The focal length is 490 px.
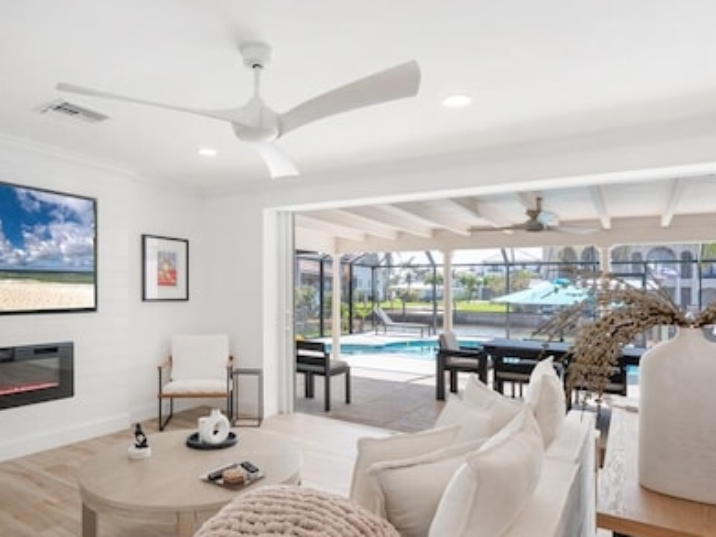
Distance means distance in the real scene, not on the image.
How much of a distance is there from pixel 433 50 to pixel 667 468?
1973 mm

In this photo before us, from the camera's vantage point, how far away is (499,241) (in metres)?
8.00

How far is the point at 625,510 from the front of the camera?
1.28 meters

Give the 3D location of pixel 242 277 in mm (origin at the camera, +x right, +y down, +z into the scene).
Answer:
(-1264, 108, 5219)

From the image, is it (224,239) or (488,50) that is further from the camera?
(224,239)

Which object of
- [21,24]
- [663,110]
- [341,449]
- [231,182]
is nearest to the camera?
[21,24]

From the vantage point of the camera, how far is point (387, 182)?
448cm

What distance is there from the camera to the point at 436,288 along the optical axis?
11.7 meters

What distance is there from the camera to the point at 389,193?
4.46m

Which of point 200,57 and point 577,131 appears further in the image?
point 577,131

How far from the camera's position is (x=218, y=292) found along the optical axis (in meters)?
5.36

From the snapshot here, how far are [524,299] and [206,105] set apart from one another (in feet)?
18.4

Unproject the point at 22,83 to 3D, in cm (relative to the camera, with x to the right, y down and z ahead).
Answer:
(-189, -103, 268)

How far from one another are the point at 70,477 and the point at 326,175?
3.28m

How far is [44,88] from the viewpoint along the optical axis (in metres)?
2.77

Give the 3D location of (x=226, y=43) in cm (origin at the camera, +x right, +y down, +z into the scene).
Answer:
(-62, -103, 229)

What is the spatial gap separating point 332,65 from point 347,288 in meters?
9.22

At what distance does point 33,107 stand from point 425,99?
2.45 meters

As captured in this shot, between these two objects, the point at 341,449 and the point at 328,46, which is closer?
the point at 328,46

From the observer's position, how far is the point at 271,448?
2.70m

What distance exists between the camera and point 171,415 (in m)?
4.52

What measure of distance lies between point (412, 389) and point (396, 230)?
3.01 meters

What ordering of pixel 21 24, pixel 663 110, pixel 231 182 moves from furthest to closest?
pixel 231 182 → pixel 663 110 → pixel 21 24
